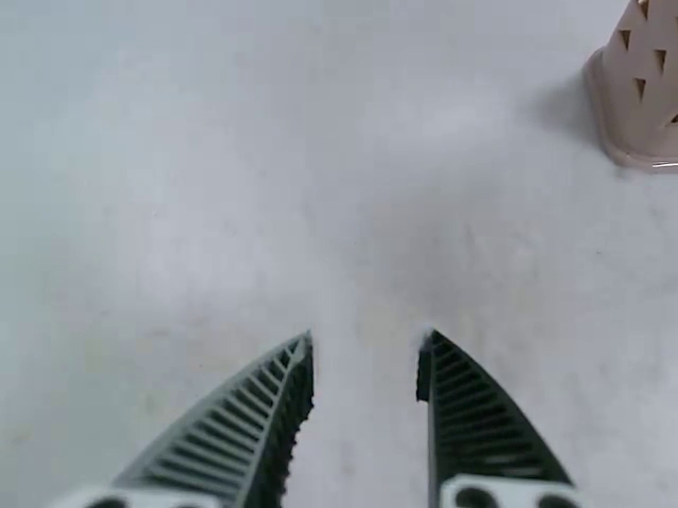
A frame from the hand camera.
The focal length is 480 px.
Based on this photo, what's the distance between pixel (345, 275) and pixel (88, 132)? I need it in centimetres. -> 15.3 cm
Based on this photo, what's the distance between pixel (581, 409) and pixel (575, 59)? I need it in centimetres. -> 16.4 cm
Based on this photo, what's the distance between pixel (520, 189) and pixel (423, 138)? I need it in centimetres. -> 5.1 cm
i need the depth for pixel (520, 189)
I need it in centimetres. -> 21.4 cm
Compare the depth of pixel (207, 153) and pixel (581, 409). Which is farther? -> pixel (207, 153)
What is the distance between the camera and pixel (575, 59)? I need it in centimetres. -> 23.5 cm
Say which is nearer to the lens: pixel (88, 132) or pixel (345, 275). -> pixel (345, 275)
From where this photo was taken, how far away is pixel (423, 138)? I need it in centimetres. -> 22.7 cm
